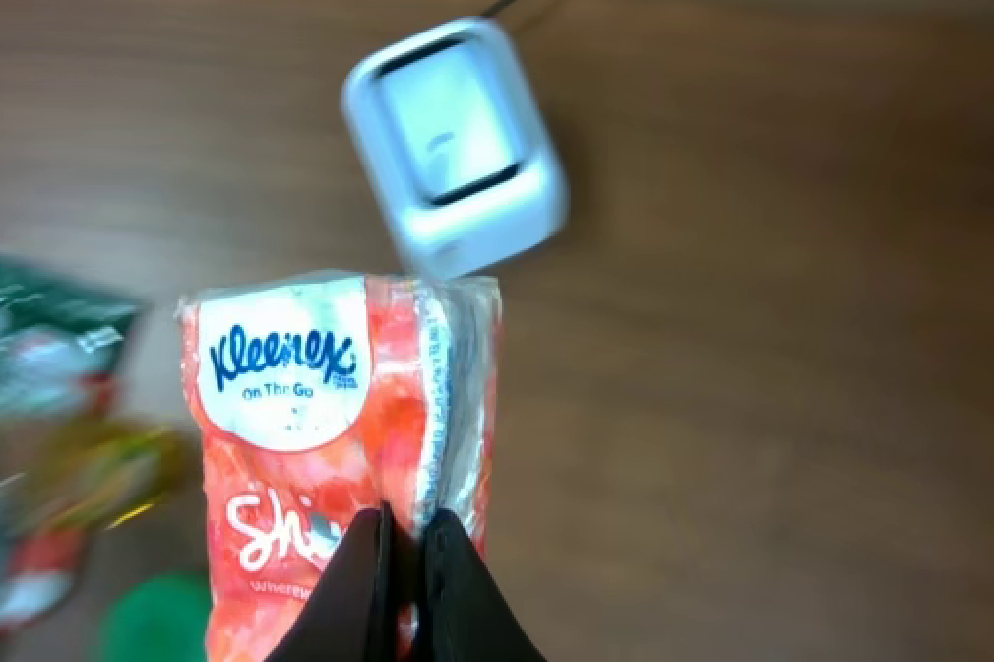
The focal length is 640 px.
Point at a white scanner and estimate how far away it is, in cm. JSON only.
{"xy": [455, 144], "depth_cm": 35.1}
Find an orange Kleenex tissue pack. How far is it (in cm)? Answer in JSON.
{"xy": [335, 467], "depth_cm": 10.1}
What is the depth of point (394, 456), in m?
0.095
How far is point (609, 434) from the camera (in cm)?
37.2
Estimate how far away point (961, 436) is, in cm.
35.1
